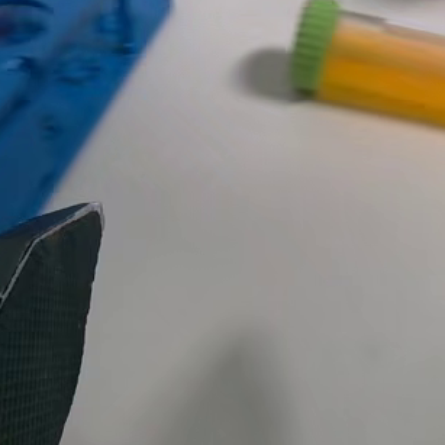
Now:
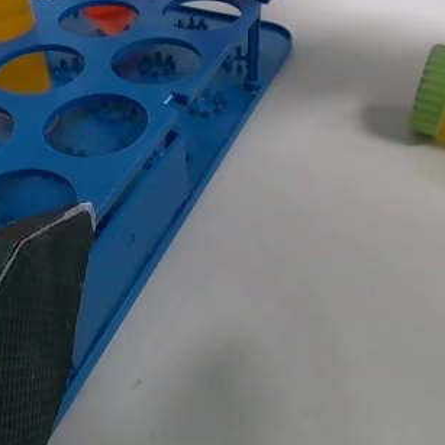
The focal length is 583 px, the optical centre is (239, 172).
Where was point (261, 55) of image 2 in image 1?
[134, 15]
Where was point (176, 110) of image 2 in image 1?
[25, 77]
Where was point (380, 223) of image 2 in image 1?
[259, 185]
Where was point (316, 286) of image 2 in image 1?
[192, 255]
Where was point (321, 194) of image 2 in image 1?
[198, 159]
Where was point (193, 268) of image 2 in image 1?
hidden
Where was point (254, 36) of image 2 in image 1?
out of view
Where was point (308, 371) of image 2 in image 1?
[182, 345]
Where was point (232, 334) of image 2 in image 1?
[102, 313]
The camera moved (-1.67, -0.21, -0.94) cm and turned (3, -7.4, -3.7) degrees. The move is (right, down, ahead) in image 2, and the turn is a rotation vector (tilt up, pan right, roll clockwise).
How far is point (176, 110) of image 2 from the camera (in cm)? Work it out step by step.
Match in image 1: (25, 77)
Lens distortion: small
Without the rotation = (25, 77) rotated by (-3, 7.4, 3.7) degrees = (113, 100)
Disparity in x = 113 - 176 = -63 px
Pixels from centre = 113 - 239 = -126 px
Depth = (focal length * move right - pixels from centre * move ahead) / disparity = (583 * (-1.67) - (-126) * (-0.94)) / (-63) = (-973.61 - 118.44) / (-63) = -1092.05 / (-63) = 17.3 cm
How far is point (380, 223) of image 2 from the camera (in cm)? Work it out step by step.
Match in image 1: (259, 185)
Lens distortion: small
Without the rotation = (259, 185) rotated by (-3, 7.4, 3.7) degrees = (333, 220)
Disparity in x = 333 - 380 = -47 px
Pixels from centre = 333 - 239 = 94 px
Depth = (focal length * move right - pixels from centre * move ahead) / disparity = (583 * (-1.67) - 94 * (-0.94)) / (-47) = (-973.61 - (-88.36)) / (-47) = -885.25 / (-47) = 18.8 cm
